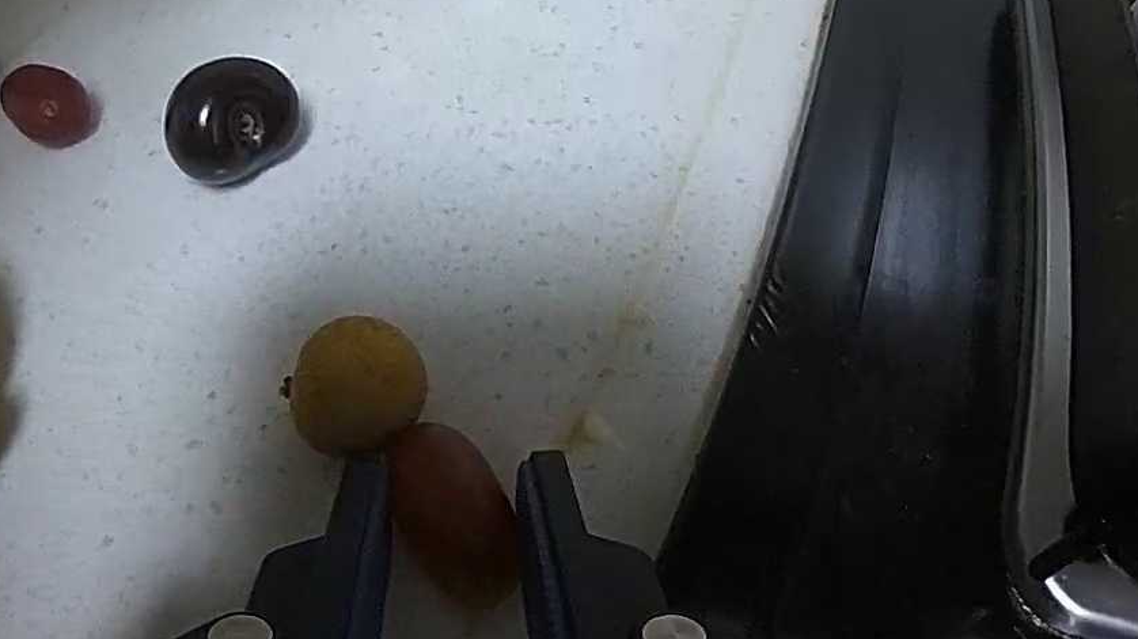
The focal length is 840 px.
0.06 m of clearance, enough for the tan fruit at x=353, y=392? True or false?
Answer:
True
What's the depth of the black stove at x=1122, y=410 in this frame? Roughly is fine. Answer in a sentence.
Answer:
It's roughly 0.09 m from the lens.
Give the depth of the tan fruit at x=353, y=392 relative to the camera. Roughly is fine. Answer in a sentence.
Answer:
The camera is 0.13 m from the tan fruit at x=353, y=392.
Not the pixel distance, the real one: how far is the black stove at x=1122, y=410 from the tan fruit at x=353, y=392? Roughly is fine. Tell me briefly.
Answer:
Just about 0.12 m.
